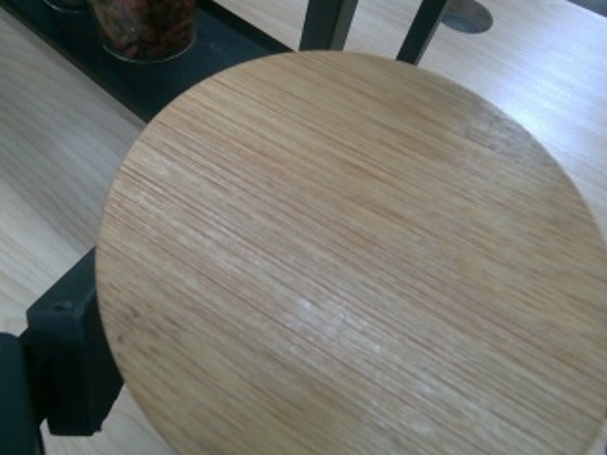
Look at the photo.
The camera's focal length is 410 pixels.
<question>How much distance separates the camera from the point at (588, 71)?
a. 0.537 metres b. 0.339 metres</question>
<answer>b.</answer>
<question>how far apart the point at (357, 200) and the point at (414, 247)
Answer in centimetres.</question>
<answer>1.1 centimetres</answer>
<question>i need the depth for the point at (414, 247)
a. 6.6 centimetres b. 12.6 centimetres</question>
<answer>a.</answer>
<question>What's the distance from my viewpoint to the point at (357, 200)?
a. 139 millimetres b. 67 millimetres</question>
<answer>b.</answer>
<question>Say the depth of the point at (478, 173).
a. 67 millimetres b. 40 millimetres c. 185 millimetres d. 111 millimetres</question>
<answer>a.</answer>
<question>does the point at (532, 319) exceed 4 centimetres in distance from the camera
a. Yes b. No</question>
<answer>a.</answer>
